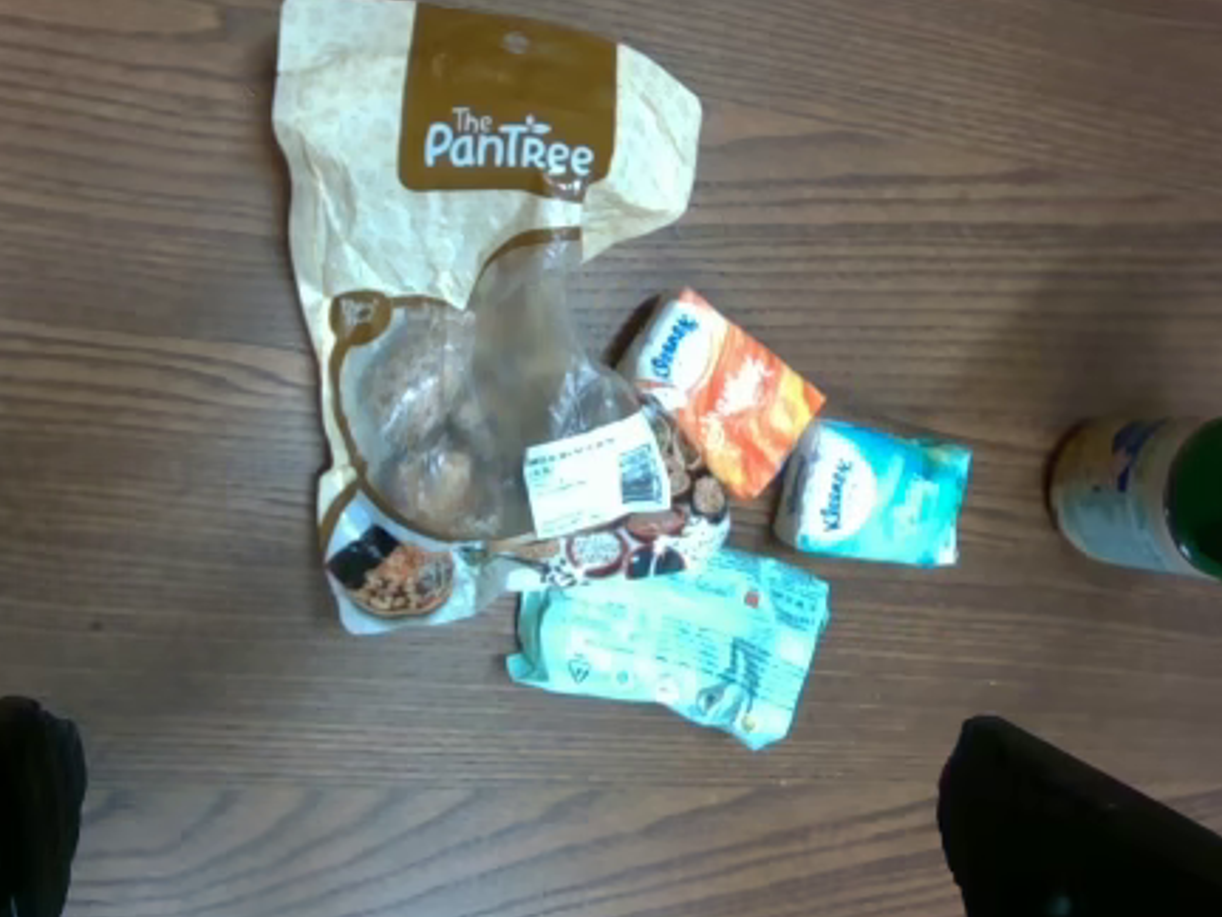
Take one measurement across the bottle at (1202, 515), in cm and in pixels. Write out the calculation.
Physical span ≈ 6.1 cm
Endpoints: (1202, 420), (1202, 575)
Apparent span = 575 - 420 = 155 px
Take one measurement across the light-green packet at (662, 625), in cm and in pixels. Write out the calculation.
Physical span ≈ 10.3 cm
Endpoints: (546, 592), (807, 666)
Apparent span = sqrt((807 - 546)^2 + (666 - 592)^2) = 271 px
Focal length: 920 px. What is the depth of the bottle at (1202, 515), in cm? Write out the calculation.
Depth = focal length * physical span / apparent span = 920 * 6.1 / 155 = 36.2 cm
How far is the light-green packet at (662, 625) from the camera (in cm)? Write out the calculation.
Depth = focal length * physical span / apparent span = 920 * 10.3 / 271 = 35.0 cm
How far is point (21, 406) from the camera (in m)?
0.315
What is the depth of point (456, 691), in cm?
35.2
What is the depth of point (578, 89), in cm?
29.5
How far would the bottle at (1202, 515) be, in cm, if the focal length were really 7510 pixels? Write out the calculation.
Depth = focal length * physical span / apparent span = 7510 * 6.1 / 155 = 295.6 cm
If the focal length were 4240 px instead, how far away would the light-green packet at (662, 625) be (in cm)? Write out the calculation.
Depth = focal length * physical span / apparent span = 4240 * 10.3 / 271 = 161.2 cm
